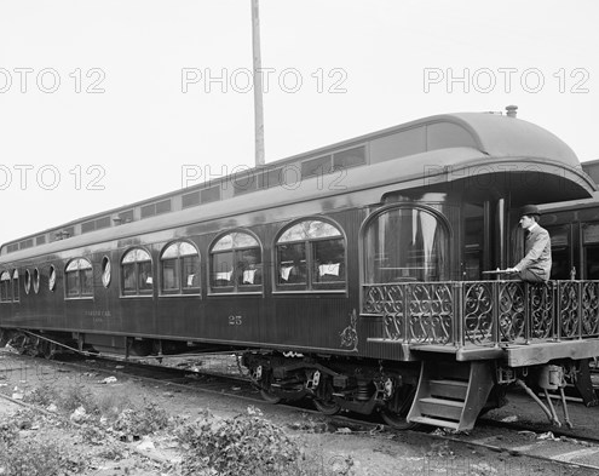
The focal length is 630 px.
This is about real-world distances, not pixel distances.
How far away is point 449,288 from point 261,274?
11.0 ft

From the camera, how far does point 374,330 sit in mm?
7507

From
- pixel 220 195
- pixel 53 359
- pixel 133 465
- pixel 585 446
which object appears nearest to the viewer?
pixel 133 465

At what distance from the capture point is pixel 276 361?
959 cm

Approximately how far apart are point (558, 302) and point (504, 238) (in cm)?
105

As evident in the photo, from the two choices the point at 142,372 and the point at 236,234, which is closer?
the point at 236,234

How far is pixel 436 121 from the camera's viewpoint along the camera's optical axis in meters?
7.76

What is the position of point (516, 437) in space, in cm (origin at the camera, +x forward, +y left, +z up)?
(745, -260, -240)

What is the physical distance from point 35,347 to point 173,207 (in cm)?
941

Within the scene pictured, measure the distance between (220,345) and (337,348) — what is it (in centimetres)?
358

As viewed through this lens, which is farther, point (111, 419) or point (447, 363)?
point (111, 419)

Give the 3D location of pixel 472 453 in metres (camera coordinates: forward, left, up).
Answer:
(6.85, -1.91, -2.38)

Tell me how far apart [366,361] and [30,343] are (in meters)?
14.9

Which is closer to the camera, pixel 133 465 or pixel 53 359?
pixel 133 465

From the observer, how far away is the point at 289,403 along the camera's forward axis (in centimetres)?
990

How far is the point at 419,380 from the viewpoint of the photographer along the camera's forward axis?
23.3 feet

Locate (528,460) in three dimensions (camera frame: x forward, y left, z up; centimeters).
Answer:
(646, -239, -232)

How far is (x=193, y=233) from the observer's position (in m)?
10.9

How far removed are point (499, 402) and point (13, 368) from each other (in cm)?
1299

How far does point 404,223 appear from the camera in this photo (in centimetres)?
742

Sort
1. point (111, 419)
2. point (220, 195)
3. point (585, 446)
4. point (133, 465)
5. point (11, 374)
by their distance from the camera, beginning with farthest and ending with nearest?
point (11, 374), point (220, 195), point (111, 419), point (585, 446), point (133, 465)

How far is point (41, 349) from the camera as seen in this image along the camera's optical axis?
19.1 m

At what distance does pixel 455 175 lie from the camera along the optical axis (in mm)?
6961
